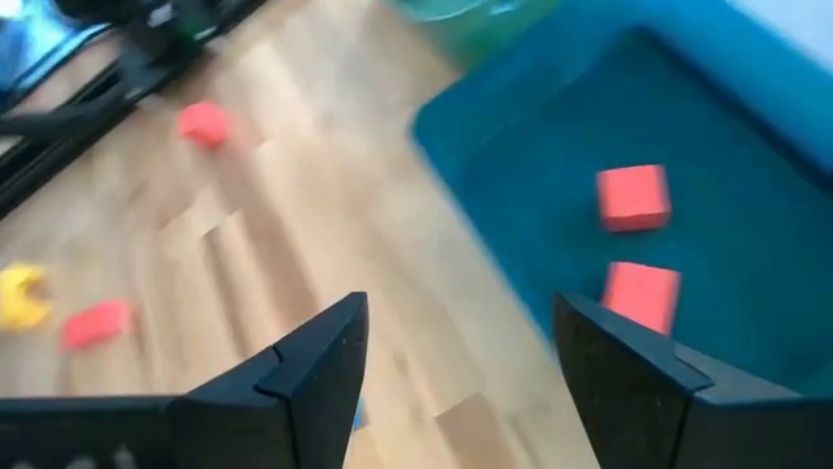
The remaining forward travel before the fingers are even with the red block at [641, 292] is 112 millimeters.
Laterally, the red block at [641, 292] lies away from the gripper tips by 109 millimeters to the right.
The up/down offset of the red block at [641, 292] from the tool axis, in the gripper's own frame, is 56 millimeters down.
